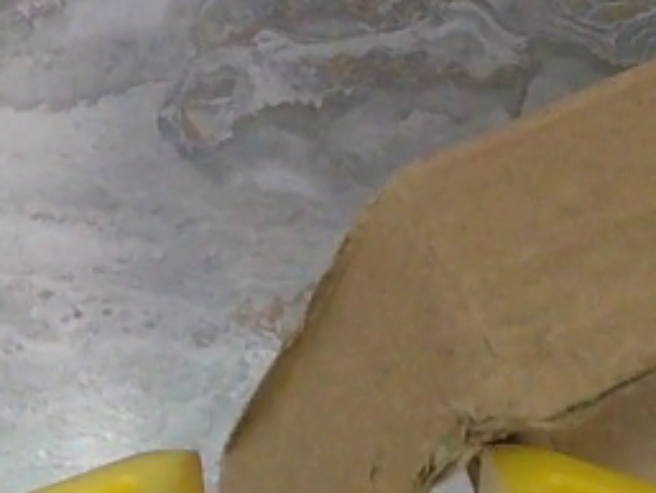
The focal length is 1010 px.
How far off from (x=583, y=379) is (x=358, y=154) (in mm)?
182

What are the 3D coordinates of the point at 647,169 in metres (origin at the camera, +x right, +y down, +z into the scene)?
(0.037, -0.009, 0.115)

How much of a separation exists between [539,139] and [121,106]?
0.18 m

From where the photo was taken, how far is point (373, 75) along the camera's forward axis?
0.28 m

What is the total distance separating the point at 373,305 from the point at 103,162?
177mm

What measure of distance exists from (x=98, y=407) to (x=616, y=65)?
0.572 feet

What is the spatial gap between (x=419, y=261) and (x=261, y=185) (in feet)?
0.56

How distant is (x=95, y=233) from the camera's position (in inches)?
11.03

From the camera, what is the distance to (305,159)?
11.04 inches

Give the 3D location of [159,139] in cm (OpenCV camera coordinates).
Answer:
(-4.7, -3.0, 27.8)

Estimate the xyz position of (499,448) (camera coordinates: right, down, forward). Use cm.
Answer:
(1.5, 1.8, 9.3)

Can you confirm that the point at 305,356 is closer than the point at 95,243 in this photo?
Yes

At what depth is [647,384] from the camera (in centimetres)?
10.7

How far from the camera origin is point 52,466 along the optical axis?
0.29 metres

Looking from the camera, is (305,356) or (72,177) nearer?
(305,356)

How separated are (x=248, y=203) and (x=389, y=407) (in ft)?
0.58

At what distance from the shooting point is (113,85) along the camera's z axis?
0.28 metres

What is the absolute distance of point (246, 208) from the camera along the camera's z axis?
28.1 cm

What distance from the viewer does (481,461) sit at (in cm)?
9.9

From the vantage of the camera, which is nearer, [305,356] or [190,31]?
[305,356]

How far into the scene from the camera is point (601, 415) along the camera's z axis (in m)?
0.11
